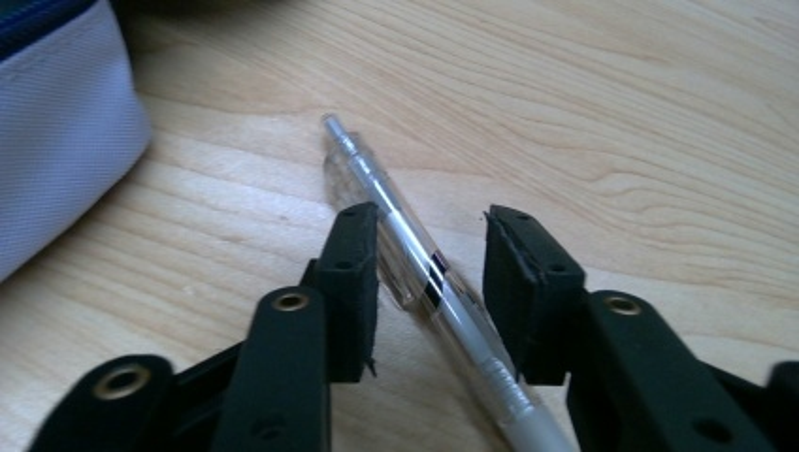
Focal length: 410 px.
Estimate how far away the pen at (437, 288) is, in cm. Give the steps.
Actual size ~ 1.2 cm
Endpoints: (413, 307), (457, 275)
Size in pixels = sqrt((457 - 413)**2 + (307 - 275)**2) = 54 px
Depth = focal length * actual size / size in pixels = 410 * 1.2 / 54 = 9.1 cm
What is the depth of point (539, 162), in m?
0.136
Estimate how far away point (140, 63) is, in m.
0.130
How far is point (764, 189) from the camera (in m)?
0.147
